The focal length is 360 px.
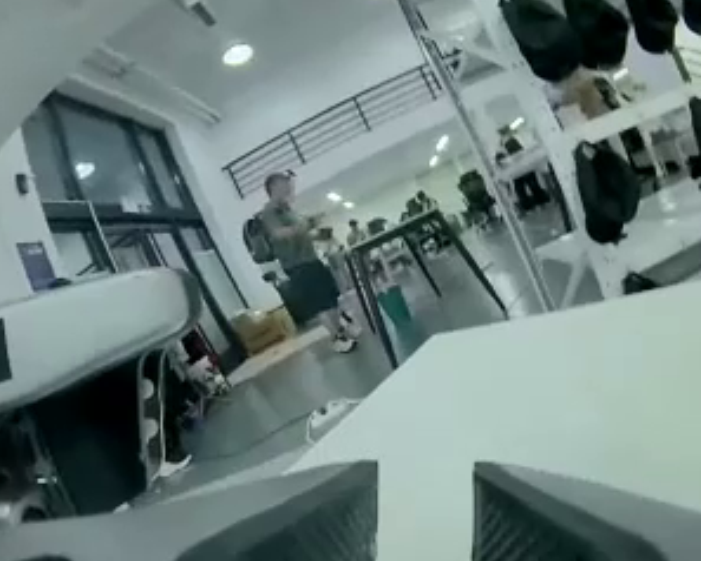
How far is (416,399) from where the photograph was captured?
0.510 m

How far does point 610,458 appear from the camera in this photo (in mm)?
219

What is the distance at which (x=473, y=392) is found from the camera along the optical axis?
0.443 metres

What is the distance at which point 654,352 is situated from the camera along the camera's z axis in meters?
0.288

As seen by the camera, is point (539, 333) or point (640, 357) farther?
point (539, 333)

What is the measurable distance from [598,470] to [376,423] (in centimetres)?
33.4

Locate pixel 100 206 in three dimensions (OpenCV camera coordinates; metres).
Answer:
(-3.149, -0.910, 4.113)

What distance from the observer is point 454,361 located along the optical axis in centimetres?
55.8

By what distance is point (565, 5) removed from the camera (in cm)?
66.4

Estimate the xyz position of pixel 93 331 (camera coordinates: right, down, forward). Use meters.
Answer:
(-0.076, 0.014, 0.096)

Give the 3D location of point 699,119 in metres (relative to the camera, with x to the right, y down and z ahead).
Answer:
(0.924, -0.456, 0.634)

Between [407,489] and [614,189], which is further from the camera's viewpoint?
[614,189]

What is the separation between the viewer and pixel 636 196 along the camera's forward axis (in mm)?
645

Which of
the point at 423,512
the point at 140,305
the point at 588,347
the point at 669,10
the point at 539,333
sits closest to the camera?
the point at 140,305

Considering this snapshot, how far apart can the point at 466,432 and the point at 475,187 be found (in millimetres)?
6409

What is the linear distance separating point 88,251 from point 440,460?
4903 millimetres

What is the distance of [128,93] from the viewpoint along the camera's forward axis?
4.999 metres

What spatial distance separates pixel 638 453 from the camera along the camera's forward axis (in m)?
0.204

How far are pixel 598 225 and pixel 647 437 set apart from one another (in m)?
0.675

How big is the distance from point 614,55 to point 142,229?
218.31 inches

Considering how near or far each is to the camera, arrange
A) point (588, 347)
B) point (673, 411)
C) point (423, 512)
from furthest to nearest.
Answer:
point (588, 347)
point (423, 512)
point (673, 411)

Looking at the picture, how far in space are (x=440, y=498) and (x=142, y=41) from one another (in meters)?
6.337

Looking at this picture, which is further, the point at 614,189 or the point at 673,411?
the point at 614,189
